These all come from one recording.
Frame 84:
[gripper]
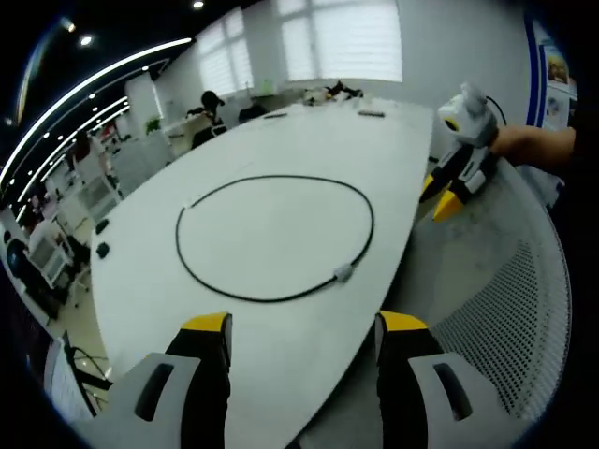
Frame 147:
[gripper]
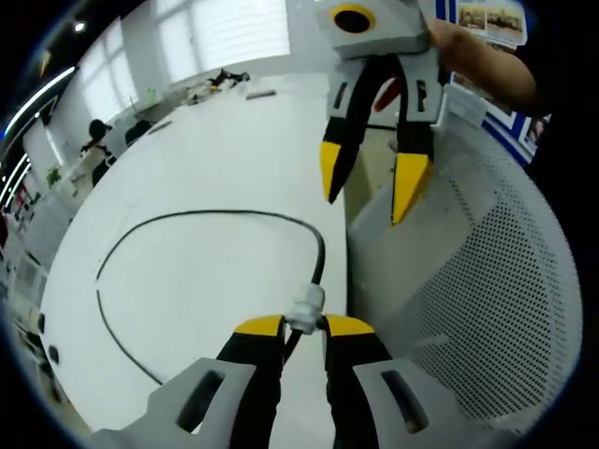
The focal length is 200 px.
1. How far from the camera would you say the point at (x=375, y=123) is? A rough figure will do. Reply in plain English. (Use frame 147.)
The point at (x=375, y=123) is at a depth of 79 in.
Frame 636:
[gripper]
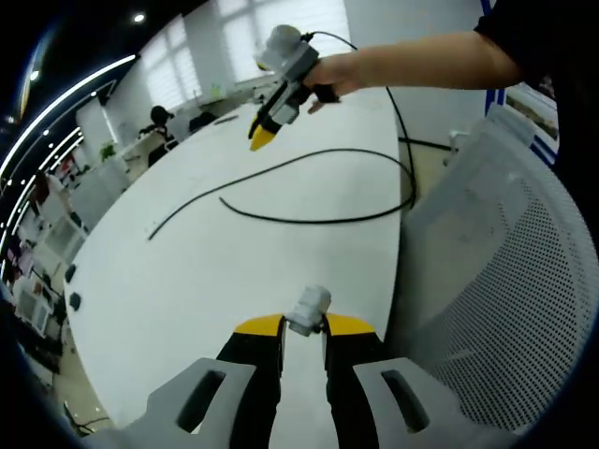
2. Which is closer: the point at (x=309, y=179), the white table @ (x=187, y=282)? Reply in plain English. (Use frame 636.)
Between the point at (x=309, y=179) and the white table @ (x=187, y=282), the one closer to the camera is the white table @ (x=187, y=282).
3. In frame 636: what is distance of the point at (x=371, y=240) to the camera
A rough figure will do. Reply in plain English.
The distance between the camera and the point at (x=371, y=240) comes out to 12 in.
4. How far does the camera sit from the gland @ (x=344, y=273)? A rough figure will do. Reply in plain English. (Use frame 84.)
The distance from the camera to the gland @ (x=344, y=273) is 12 in.
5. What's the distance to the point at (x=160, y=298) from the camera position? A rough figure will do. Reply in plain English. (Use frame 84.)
In camera coordinates, the point at (x=160, y=298) has a depth of 12 in.
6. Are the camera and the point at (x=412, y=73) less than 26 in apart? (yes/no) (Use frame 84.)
no
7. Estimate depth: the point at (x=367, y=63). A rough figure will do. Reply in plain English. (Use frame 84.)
The point at (x=367, y=63) appears at a camera distance of 61 in.
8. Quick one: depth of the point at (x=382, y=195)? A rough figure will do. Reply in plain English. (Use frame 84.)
The point at (x=382, y=195) appears at a camera distance of 18 in.
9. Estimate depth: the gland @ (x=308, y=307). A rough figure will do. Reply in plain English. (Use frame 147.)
Along the camera's viewing axis, the gland @ (x=308, y=307) is 4 in out.
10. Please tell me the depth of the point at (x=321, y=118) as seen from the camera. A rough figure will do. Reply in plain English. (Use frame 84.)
The point at (x=321, y=118) is at a depth of 39 in.
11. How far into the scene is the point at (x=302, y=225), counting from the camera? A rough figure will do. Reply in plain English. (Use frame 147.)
The range from the camera to the point at (x=302, y=225) is 13 in.
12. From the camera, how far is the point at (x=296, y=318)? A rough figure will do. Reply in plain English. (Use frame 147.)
By my estimate, the point at (x=296, y=318) is 4 in from the camera.
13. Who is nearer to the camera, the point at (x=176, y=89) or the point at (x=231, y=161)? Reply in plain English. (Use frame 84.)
Of the point at (x=176, y=89) and the point at (x=231, y=161), the one in front from the camera's view is the point at (x=231, y=161).
